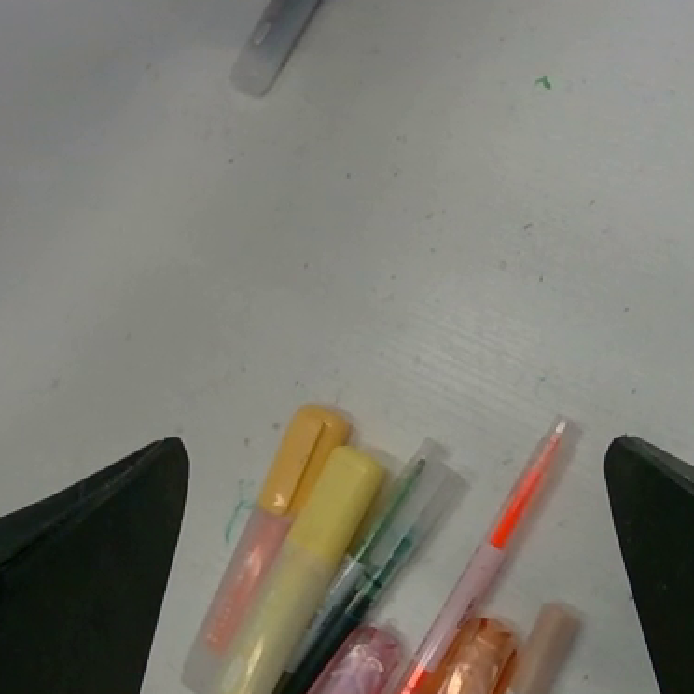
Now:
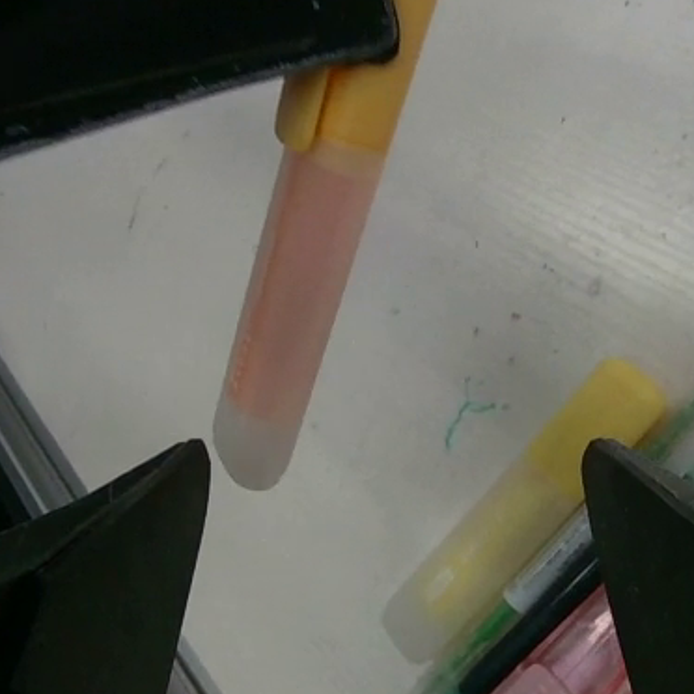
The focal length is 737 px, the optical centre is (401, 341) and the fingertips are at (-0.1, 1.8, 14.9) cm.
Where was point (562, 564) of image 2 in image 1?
[320, 625]
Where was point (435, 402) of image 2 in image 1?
[217, 504]
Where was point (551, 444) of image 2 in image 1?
[303, 527]
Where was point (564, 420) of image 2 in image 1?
[314, 507]
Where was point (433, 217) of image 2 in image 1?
[209, 349]
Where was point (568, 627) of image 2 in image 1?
[325, 677]
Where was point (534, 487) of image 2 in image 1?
[293, 564]
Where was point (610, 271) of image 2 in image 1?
[345, 384]
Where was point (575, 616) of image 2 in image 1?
[330, 666]
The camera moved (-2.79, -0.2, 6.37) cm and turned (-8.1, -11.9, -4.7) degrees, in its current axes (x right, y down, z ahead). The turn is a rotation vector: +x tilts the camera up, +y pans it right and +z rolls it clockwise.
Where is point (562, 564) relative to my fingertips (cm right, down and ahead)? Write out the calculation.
Match in image 1: (320, 625)
Lens distortion: small
Corrected for the turn = (320, 625) rotated by (8.1, 11.9, 4.7) degrees = (456, 509)
Disparity in x = 456 - 562 = -106 px
Pixels from centre = 456 - 401 = 55 px
Depth = (focal length * move right - pixels from centre * move ahead) / disparity = (737 * (-2.79) - 55 * 6.37) / (-106) = (-2056.23 - 350.35) / (-106) = -2406.58 / (-106) = 22.7 cm
Right of the camera = (x - centre x) * depth / focal length = (562 - 401) * 22.7 / 737 = 5.0 cm
Down from the camera = (y - centre y) * depth / focal length = (564 - 341) * 22.7 / 737 = 6.9 cm
Offset = (right, down, depth) - fingertips = (5.0, 6.9, 22.7) - (-0.1, 1.8, 14.9) = (5.1, 5.1, 7.8) cm
Between the fingers? no
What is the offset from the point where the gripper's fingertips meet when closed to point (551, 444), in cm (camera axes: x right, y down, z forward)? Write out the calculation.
Match in image 1: (303, 527)
Lens distortion: small
Corrected for the turn = (303, 527) rotated by (8.1, 11.9, 4.7) degrees = (447, 416)
Disparity in x = 447 - 551 = -104 px
Pixels from centre = 447 - 401 = 46 px
Depth = (focal length * move right - pixels from centre * move ahead) / disparity = (737 * (-2.79) - 46 * 6.37) / (-104) = (-2056.23 - 293.02) / (-104) = -2349.25 / (-104) = 22.6 cm
Right of the camera = (x - centre x) * depth / focal length = (551 - 401) * 22.6 / 737 = 4.6 cm
Down from the camera = (y - centre y) * depth / focal length = (444 - 341) * 22.6 / 737 = 3.2 cm
Offset = (right, down, depth) - fingertips = (4.6, 3.2, 22.6) - (-0.1, 1.8, 14.9) = (4.7, 1.4, 7.7) cm
Between the fingers? no
